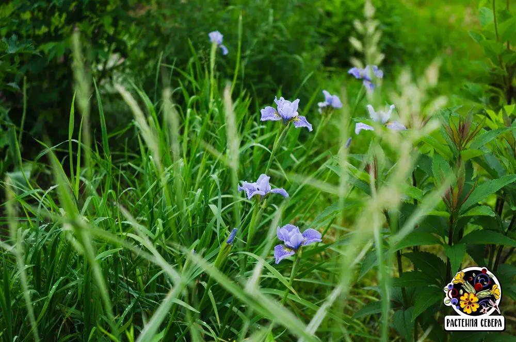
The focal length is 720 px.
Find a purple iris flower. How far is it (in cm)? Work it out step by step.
Pixel: (260, 187)
Edge pixels: (238, 186), (286, 191)
Size in pixels = √((286 − 238)² + (191 − 186)²) = 48 px
Actual size ≈ 7.2 cm
Distance from the camera = focal length × actual size ÷ size in pixels = 720 × 7.2 ÷ 48 = 108.0 cm
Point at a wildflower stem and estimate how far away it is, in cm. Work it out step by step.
Pixel: (212, 70)
Edge pixels: (210, 105), (213, 41)
Size in pixels = √((213 − 210)² + (105 − 41)²) = 64 px
Actual size ≈ 14.2 cm
Distance from the camera = focal length × actual size ÷ size in pixels = 720 × 14.2 ÷ 64 = 159.8 cm
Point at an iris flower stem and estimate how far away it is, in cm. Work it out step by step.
Pixel: (218, 266)
Edge pixels: (199, 308), (227, 244)
Size in pixels = √((227 − 199)² + (308 − 244)²) = 70 px
Actual size ≈ 10.1 cm
Distance from the camera = focal length × actual size ÷ size in pixels = 720 × 10.1 ÷ 70 = 103.9 cm
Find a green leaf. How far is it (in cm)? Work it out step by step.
Pixel: (272, 271)
Edge pixels: (238, 252), (298, 295)
Size in pixels = √((298 − 238)² + (295 − 252)²) = 74 px
Actual size ≈ 11.3 cm
Distance from the camera = focal length × actual size ÷ size in pixels = 720 × 11.3 ÷ 74 = 109.9 cm
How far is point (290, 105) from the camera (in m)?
1.127
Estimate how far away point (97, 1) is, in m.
1.859
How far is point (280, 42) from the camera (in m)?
2.193
